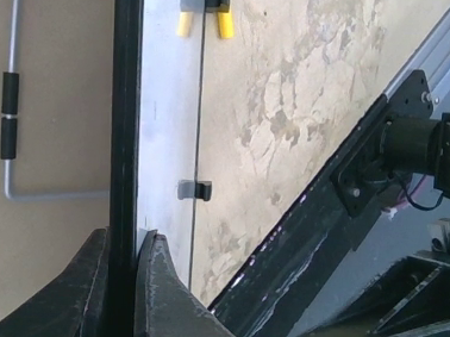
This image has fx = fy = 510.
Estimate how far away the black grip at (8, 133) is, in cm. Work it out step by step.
True span: about 2.7 cm
Opposite edges: (8, 118), (8, 158)
Span in the image = 158 - 118 = 40 px
Distance from the camera = focal length * true span / span in the image = 510 * 2.7 / 40 = 34.4 cm
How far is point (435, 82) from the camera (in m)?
0.655
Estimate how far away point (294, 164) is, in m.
0.518
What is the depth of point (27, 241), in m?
0.354
